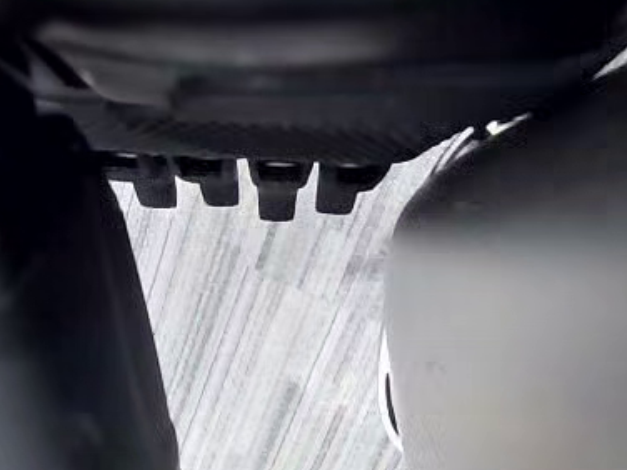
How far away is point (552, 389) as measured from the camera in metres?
0.068

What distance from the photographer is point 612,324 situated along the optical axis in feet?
0.205

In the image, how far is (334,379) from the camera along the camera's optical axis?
77.5cm

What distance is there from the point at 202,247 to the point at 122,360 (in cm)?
73.5

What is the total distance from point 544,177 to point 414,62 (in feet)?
0.102

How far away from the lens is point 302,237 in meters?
0.743

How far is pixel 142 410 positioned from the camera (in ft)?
0.243

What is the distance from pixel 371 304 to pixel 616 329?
0.680 metres

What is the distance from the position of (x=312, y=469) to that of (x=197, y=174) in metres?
0.806

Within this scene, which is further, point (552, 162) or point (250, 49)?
point (552, 162)

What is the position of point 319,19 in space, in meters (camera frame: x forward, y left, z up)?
(0.050, -0.001, 0.021)

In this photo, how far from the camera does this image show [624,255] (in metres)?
0.062

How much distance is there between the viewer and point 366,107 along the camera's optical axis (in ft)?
0.206

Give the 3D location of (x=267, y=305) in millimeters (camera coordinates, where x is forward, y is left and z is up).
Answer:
(779, 72, -110)

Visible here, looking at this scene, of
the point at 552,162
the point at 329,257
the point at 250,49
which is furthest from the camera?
the point at 329,257

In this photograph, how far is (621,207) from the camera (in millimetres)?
64

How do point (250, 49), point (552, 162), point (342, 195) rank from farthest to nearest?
point (342, 195)
point (552, 162)
point (250, 49)

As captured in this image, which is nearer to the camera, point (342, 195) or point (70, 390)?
point (70, 390)

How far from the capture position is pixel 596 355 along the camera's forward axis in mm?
64

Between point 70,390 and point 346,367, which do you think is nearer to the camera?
point 70,390

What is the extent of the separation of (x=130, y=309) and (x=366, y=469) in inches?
31.86

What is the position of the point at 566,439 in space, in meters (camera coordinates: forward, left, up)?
(0.066, -0.033, -0.026)

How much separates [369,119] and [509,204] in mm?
28
